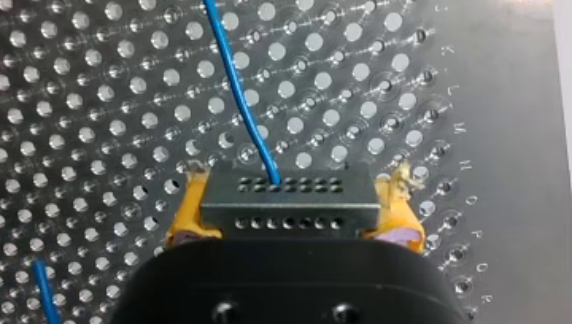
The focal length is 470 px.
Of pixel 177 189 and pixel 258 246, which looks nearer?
pixel 258 246

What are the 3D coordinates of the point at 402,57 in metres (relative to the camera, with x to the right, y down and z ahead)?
(0.059, -0.052, 0.240)

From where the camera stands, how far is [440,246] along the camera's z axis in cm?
26.5

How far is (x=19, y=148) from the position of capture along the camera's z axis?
28.8cm

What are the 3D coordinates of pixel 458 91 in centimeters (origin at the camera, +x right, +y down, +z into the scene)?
(8.7, -3.6, 24.1)

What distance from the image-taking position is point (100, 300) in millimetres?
309

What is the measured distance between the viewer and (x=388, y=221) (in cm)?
11.9

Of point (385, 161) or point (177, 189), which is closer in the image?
point (385, 161)

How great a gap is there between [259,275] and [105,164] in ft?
0.742

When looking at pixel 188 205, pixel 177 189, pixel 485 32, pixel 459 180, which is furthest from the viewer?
pixel 177 189

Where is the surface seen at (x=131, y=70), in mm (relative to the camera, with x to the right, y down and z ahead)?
(-85, -50, 263)

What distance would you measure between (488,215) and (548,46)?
90mm

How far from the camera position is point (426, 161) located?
25.3 centimetres

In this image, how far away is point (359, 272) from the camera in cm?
8.1

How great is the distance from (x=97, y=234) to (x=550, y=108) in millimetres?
266

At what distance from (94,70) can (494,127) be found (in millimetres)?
217

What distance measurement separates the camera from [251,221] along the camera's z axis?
119 millimetres

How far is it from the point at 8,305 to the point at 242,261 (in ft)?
1.024

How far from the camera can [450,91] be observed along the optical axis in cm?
24.1

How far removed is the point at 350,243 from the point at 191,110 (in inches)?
7.59

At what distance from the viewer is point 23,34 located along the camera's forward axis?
0.268 m

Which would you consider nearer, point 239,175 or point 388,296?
point 388,296

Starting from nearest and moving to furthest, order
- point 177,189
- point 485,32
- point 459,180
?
point 485,32 → point 459,180 → point 177,189
